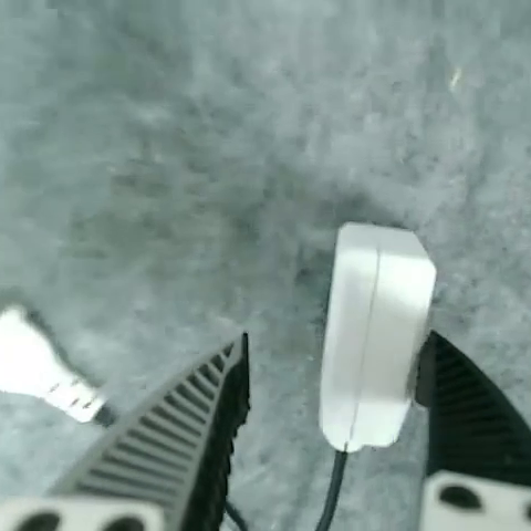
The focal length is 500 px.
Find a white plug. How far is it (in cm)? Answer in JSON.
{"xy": [383, 270], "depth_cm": 11.4}
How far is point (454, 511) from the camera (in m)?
0.07
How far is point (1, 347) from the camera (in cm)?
13.9
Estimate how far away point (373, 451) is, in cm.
15.4
